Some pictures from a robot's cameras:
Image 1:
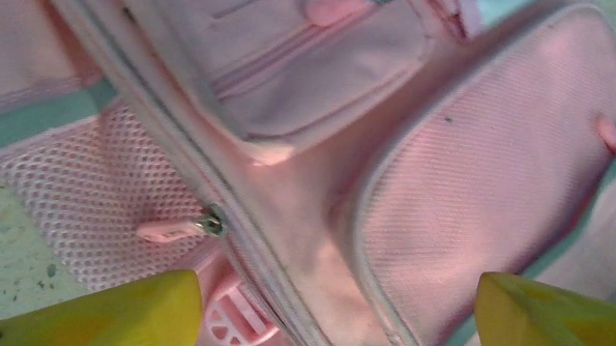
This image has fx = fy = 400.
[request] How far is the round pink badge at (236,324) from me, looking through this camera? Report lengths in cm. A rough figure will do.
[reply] around 18 cm
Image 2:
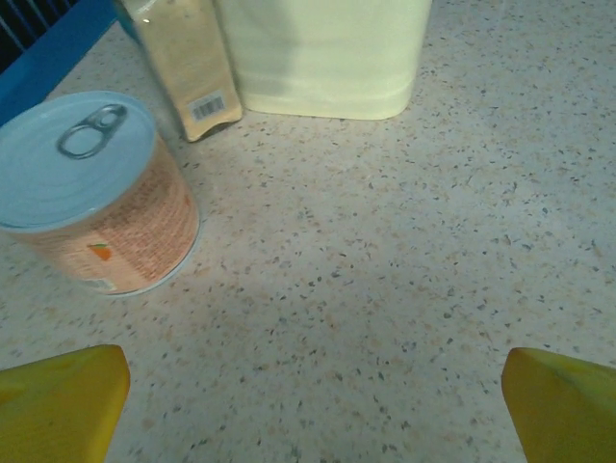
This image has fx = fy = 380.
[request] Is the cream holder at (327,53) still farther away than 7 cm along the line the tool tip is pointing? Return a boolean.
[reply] true
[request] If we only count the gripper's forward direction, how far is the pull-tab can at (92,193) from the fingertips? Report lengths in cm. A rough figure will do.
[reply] around 6 cm
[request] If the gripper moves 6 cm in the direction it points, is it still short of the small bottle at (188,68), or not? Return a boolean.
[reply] true
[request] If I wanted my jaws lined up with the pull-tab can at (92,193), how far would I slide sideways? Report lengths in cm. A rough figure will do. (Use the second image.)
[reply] 8 cm left
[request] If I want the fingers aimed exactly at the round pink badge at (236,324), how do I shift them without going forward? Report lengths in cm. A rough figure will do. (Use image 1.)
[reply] 4 cm left / 8 cm down
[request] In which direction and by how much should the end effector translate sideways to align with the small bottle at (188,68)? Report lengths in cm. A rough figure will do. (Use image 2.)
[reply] 7 cm left
